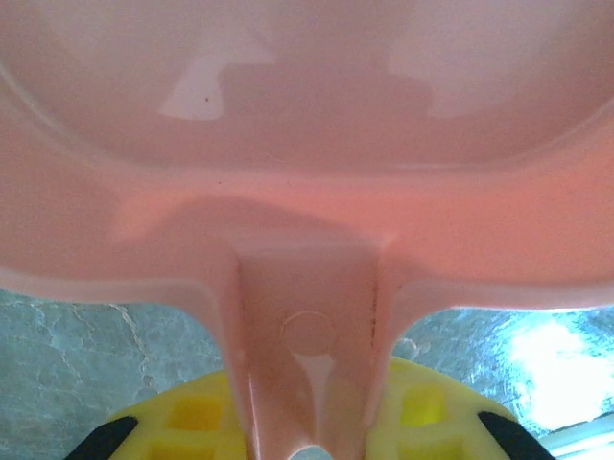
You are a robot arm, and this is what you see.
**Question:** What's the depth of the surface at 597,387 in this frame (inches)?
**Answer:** From the viewpoint of this photo, the surface at 597,387 is 7.0 in away.

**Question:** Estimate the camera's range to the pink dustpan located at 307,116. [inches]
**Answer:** The distance between the lens and the pink dustpan located at 307,116 is 2.9 in.

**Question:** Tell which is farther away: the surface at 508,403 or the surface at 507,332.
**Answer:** Measured from the camera, the farther of the surface at 508,403 and the surface at 507,332 is the surface at 508,403.

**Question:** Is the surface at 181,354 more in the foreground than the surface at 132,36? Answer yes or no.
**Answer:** No

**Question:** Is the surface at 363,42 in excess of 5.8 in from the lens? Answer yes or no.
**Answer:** No

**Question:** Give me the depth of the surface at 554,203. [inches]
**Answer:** Along the camera's viewing axis, the surface at 554,203 is 2.5 in out.

